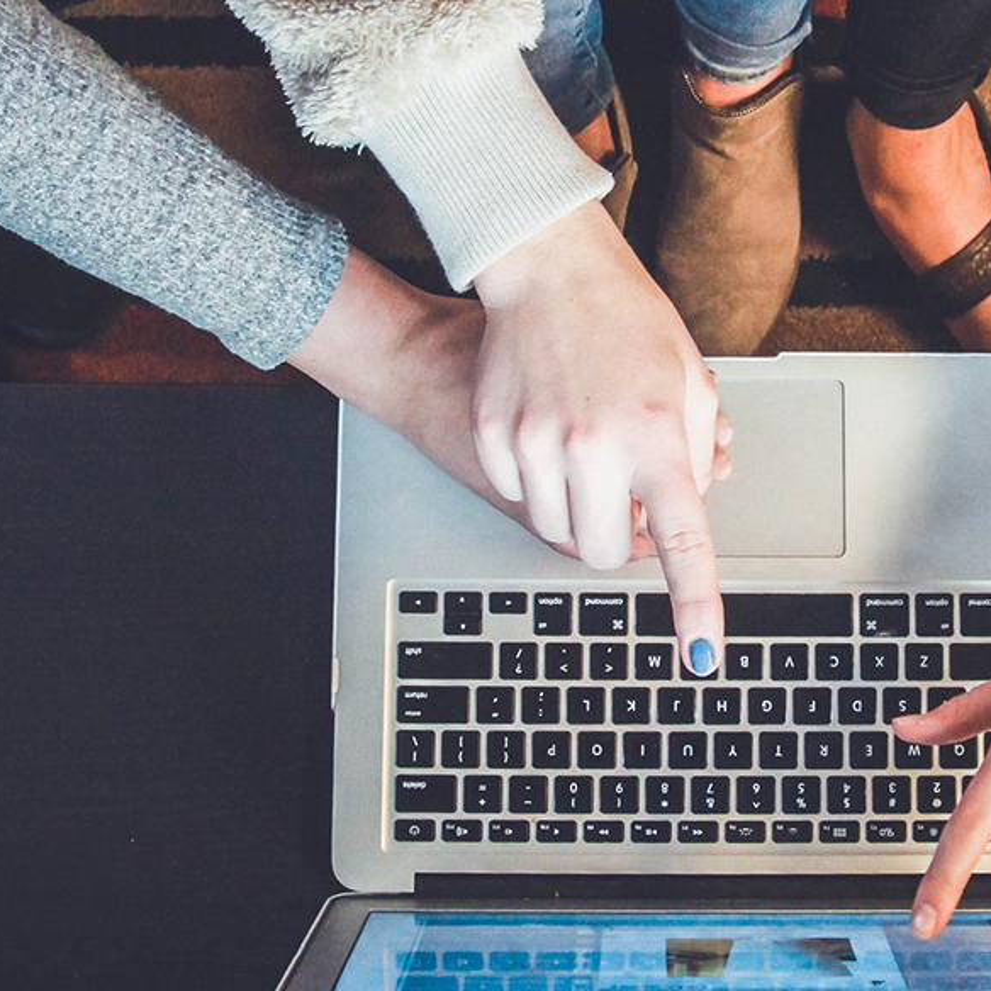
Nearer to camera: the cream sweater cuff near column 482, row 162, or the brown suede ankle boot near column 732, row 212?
the cream sweater cuff
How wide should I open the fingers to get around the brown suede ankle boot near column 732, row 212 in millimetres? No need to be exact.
83 millimetres
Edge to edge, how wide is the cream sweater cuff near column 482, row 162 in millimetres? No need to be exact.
71 millimetres
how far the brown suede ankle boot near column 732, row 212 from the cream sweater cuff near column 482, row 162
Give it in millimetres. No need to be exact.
351 millimetres
